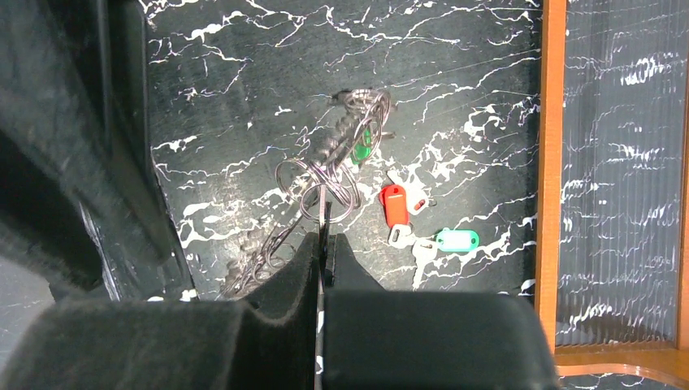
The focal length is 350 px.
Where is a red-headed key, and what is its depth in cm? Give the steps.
Location: (393, 195)
Edges: (390, 185), (398, 223)
Size in pixels = sqrt((398 - 390)**2 + (223 - 185)**2) = 39 px
Real size ~ 4.0 cm
Depth = focal length * real size / size in pixels = 350 * 4.0 / 39 = 35.9 cm
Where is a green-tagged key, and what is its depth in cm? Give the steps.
Location: (455, 240)
Edges: (435, 239), (478, 239)
Size in pixels = 478 - 435 = 43 px
Real size ~ 4.7 cm
Depth = focal length * real size / size in pixels = 350 * 4.7 / 43 = 38.3 cm
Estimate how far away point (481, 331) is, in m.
0.03
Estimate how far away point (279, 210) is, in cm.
35.1
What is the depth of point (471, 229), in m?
0.37
